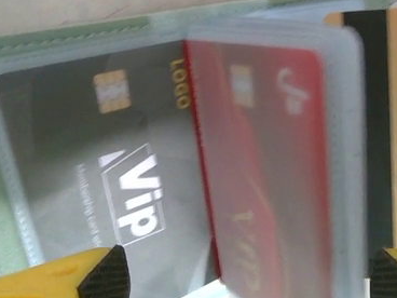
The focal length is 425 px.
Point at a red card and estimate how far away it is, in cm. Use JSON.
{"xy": [269, 174], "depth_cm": 11.3}
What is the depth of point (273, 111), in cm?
10.4
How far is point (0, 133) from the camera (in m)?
0.111
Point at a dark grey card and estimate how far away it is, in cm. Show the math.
Pixel: (112, 174)
Edge pixels: (26, 203), (200, 174)
Apparent span = √((200 - 26)² + (203 - 174)²) = 176 px
True span ≈ 5.1 cm
Depth = focal length · true span / apparent span = 425 · 5.1 / 176 = 12.3 cm
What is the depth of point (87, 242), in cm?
12.4
